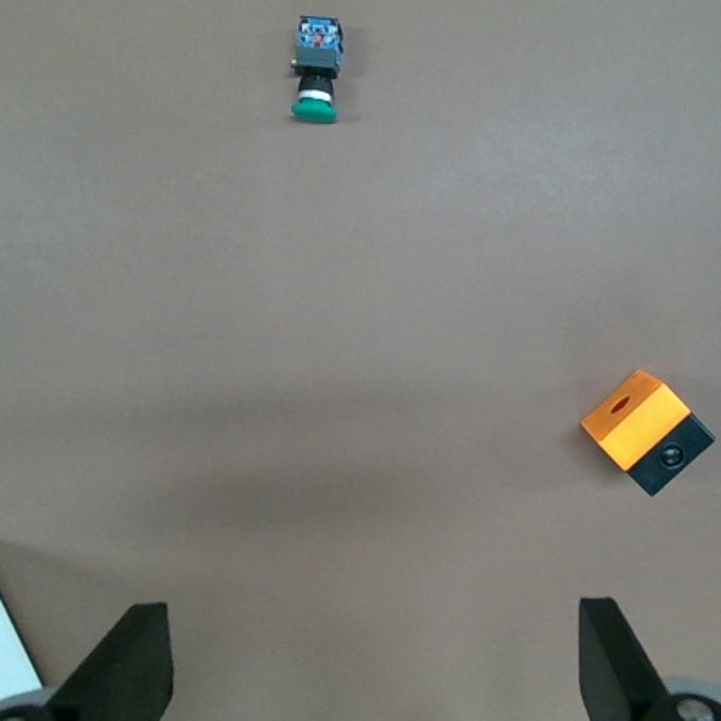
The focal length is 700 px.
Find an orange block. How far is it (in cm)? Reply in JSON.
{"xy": [642, 409], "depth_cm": 55.5}
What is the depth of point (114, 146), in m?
0.609
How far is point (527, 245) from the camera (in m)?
0.612
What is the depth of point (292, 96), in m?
0.600
